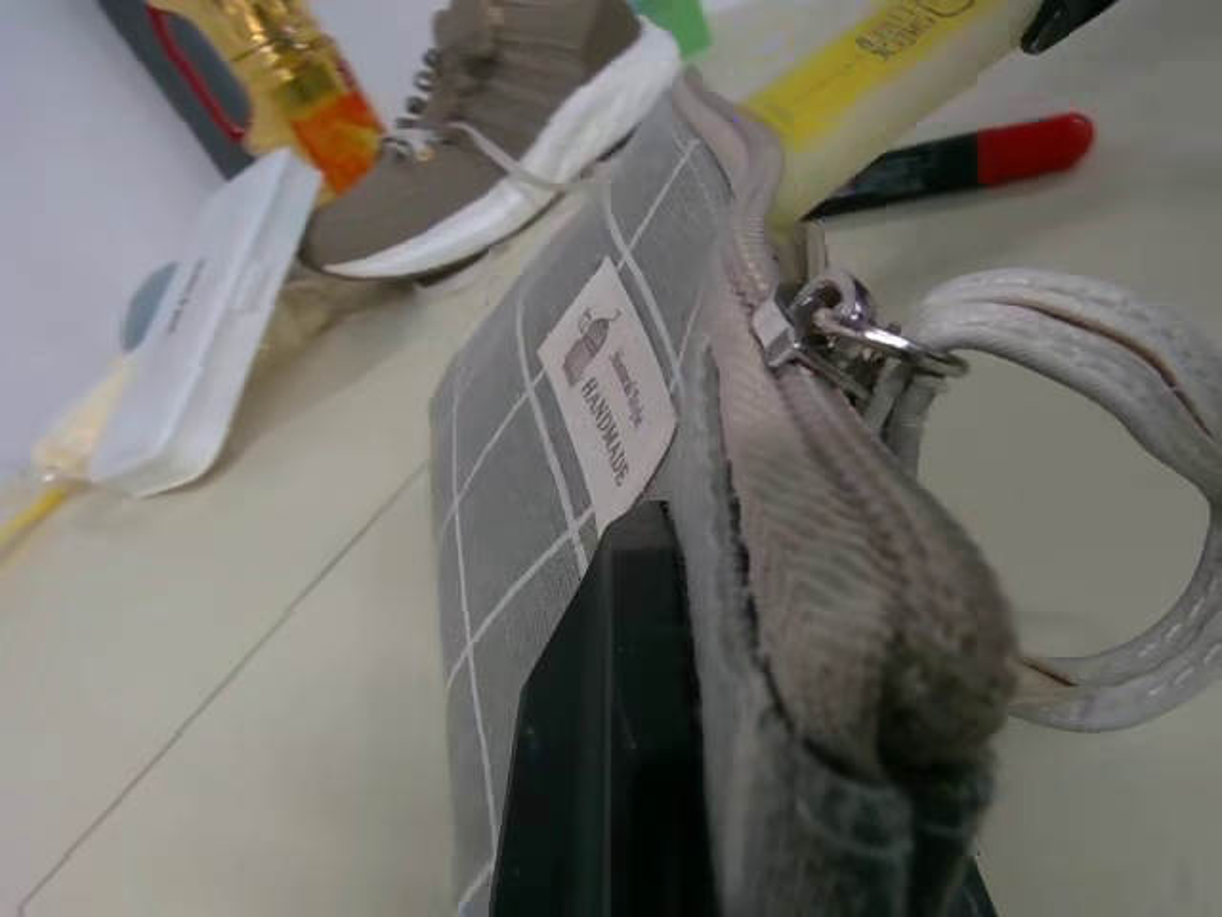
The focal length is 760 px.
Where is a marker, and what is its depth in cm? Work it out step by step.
Pixel: (974, 157)
Edge pixels: (942, 140), (953, 193)
Size in pixels = √((953 − 942)² + (193 − 140)²) = 54 px
Physical size ≈ 1.8 cm
Depth = focal length × physical size / size in pixels = 760 × 1.8 / 54 = 25.3 cm
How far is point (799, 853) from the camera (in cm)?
5.5
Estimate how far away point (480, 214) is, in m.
0.406
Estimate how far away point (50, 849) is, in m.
0.200
